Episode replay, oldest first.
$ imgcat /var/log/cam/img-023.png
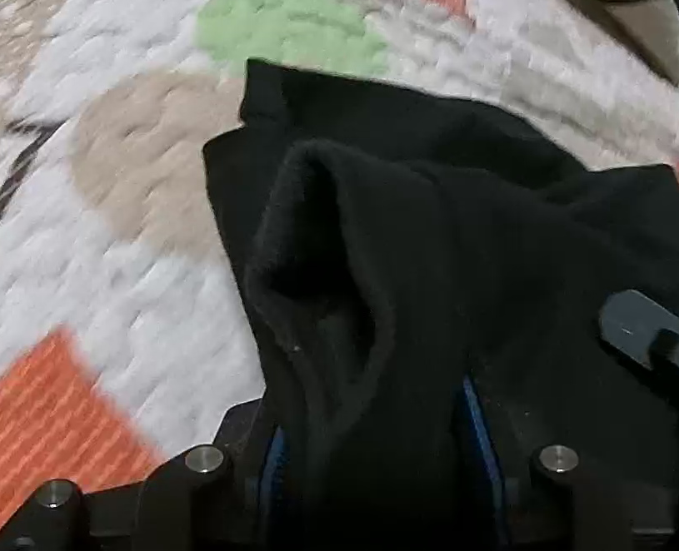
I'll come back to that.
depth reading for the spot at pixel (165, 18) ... 7.7 inches
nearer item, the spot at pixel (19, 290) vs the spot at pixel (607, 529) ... the spot at pixel (607, 529)
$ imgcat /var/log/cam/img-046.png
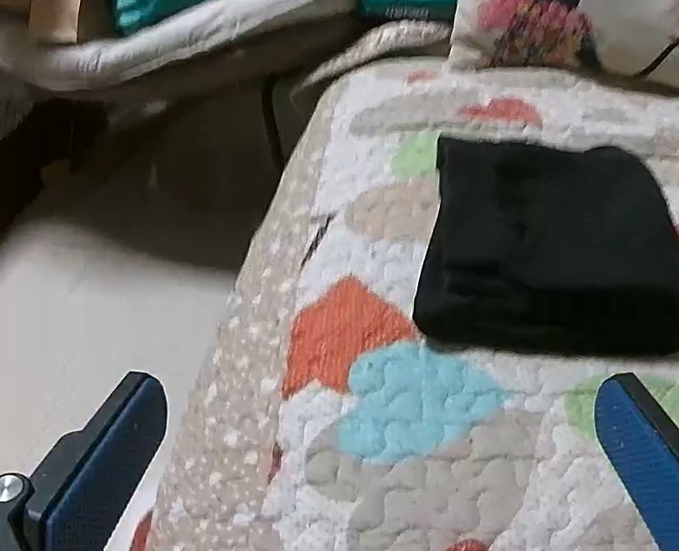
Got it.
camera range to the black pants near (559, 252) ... 12.0 inches
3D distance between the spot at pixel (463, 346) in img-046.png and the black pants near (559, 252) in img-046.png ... 3.4 inches
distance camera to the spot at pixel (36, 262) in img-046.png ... 37.7 inches
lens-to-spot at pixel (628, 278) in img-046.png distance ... 10.7 inches
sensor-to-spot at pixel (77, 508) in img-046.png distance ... 3.0 inches
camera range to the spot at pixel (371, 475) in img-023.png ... 4.0 inches
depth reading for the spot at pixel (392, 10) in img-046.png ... 25.5 inches
